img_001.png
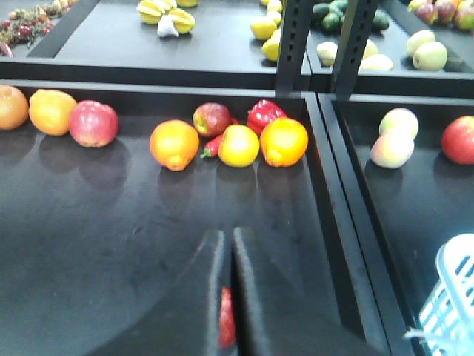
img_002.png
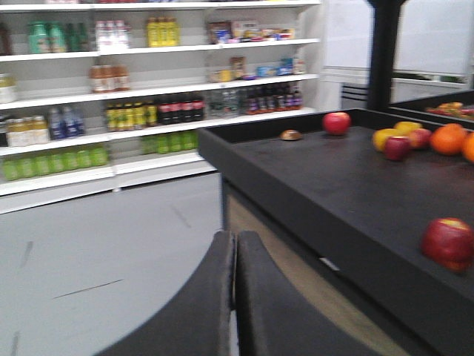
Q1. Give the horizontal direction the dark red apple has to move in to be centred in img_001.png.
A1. left

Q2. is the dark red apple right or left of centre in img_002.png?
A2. right

